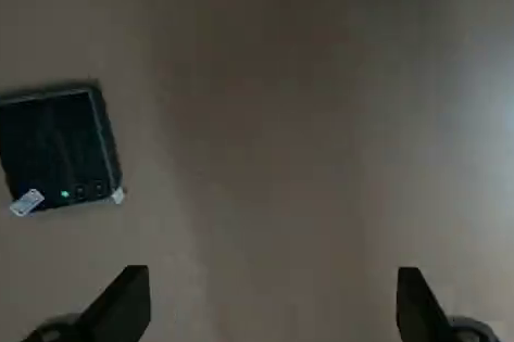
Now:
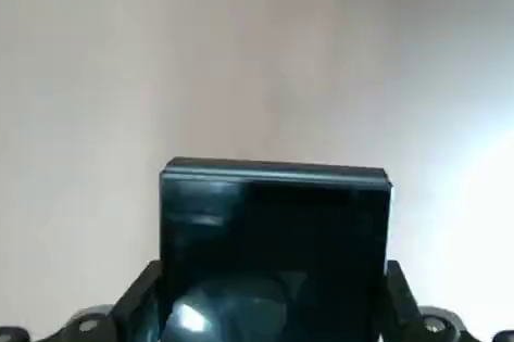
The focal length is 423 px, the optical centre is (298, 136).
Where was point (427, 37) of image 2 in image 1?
[485, 80]
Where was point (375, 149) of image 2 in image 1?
[469, 170]
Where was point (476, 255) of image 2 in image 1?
out of view
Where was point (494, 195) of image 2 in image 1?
out of view
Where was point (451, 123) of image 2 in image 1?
out of view
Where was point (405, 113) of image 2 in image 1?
[484, 138]
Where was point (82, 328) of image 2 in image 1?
on the gripper
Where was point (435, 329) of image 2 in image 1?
on the gripper
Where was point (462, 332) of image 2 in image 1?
on the gripper
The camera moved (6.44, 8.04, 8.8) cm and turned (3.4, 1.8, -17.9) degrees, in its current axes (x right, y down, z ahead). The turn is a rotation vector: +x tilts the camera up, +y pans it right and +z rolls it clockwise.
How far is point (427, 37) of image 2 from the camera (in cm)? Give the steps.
Match in image 1: (485, 80)
Lens distortion: small
With the camera's turn undone = (485, 80) rotated by (-3.4, -1.8, 17.9) degrees = (473, 163)
Shift in y = 163 - 37 = 126 px
Pixels from centre = 163 - 136 = 27 px
Depth = (focal length · move down - pixels from centre · move ahead) / shift = (423 · 8.04 - 27 · 8.8) / 126 = (3400.92 - 237.6) / 126 = 3163.32 / 126 = 25.1 cm
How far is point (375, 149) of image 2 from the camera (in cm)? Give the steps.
Match in image 1: (469, 170)
Lens distortion: small
With the camera's turn undone = (469, 170) rotated by (-3.4, -1.8, 17.9) degrees = (433, 243)
Shift in y = 243 - 149 = 94 px
Pixels from centre = 243 - 136 = 107 px
Depth = (focal length · move down - pixels from centre · move ahead) / shift = (423 · 8.04 - 107 · 8.8) / 94 = (3400.92 - 941.6) / 94 = 2459.32 / 94 = 26.2 cm
